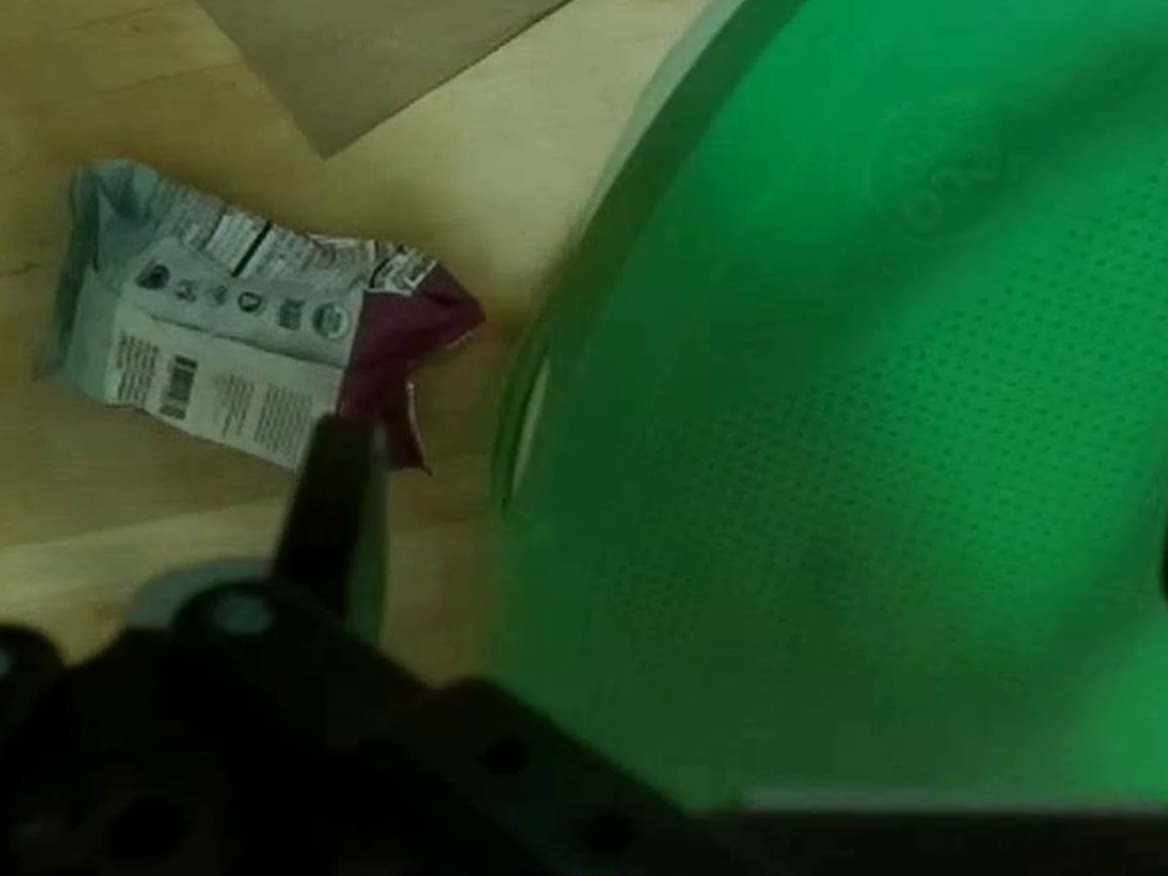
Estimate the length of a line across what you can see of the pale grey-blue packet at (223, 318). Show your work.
Actual size ≈ 12.2 cm
Edge pixels: (63, 269), (414, 378)
Apparent size = √((414 − 63)² + (378 − 269)²) = 368 px
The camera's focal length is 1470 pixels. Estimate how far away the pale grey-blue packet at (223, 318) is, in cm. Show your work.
Distance from the camera = focal length × actual size ÷ apparent size = 1470 × 12.2 ÷ 368 = 48.7 cm
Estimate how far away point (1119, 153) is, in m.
0.254
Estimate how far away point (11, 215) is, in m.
0.512
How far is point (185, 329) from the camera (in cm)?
47.1
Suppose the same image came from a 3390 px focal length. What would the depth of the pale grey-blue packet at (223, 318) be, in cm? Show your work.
Distance from the camera = focal length × actual size ÷ apparent size = 3390 × 12.2 ÷ 368 = 112.4 cm
